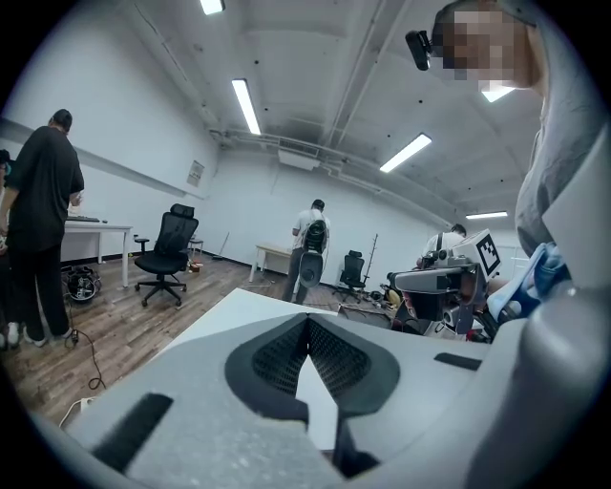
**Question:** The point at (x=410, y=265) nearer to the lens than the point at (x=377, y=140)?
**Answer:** Nope

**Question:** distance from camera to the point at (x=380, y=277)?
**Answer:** The point at (x=380, y=277) sits 3.61 m from the camera.

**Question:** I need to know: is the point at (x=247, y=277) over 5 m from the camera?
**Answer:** Nope

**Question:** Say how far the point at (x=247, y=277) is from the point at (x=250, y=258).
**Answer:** Measured in 3D, the distance from the point at (x=247, y=277) to the point at (x=250, y=258) is 0.77 m.

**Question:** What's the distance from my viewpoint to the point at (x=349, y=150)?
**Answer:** From the viewpoint of this photo, the point at (x=349, y=150) is 3.03 m away.

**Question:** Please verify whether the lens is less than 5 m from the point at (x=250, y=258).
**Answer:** Yep

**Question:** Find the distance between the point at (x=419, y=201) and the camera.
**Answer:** In this image, the depth of the point at (x=419, y=201) is roughly 3.31 m.

